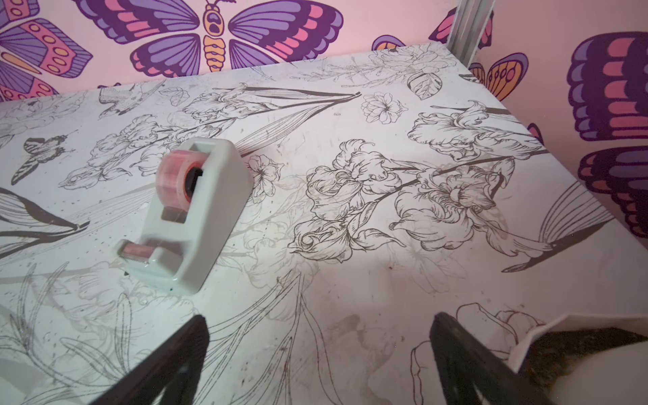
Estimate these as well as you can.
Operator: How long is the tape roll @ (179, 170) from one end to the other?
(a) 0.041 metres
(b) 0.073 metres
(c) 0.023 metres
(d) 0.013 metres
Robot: a
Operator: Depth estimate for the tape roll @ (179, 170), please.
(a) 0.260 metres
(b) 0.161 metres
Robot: b
